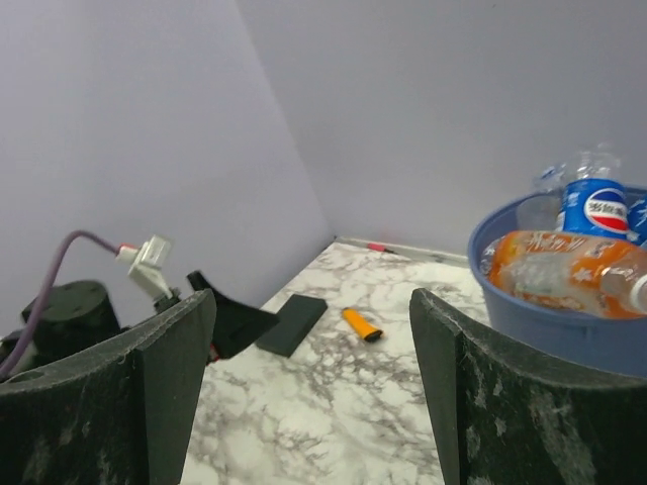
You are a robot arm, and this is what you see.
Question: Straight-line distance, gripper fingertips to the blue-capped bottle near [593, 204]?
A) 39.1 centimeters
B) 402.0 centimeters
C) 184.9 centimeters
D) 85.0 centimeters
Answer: A

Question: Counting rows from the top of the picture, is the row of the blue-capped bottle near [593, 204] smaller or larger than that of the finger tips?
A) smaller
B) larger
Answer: A

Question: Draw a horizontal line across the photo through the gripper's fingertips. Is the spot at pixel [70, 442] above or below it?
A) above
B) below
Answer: B

